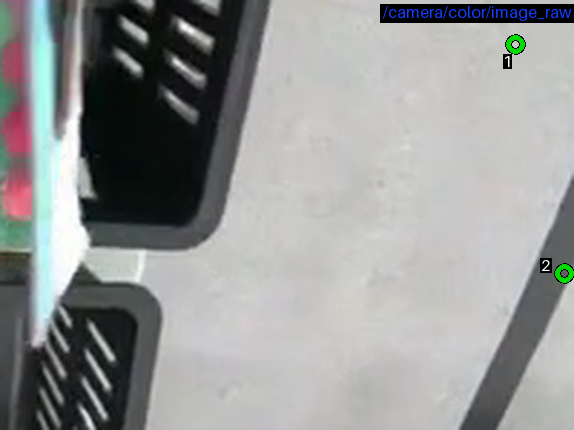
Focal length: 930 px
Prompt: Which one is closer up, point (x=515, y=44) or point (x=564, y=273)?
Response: Point (x=515, y=44)

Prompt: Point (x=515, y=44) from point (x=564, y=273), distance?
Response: 0.38 metres

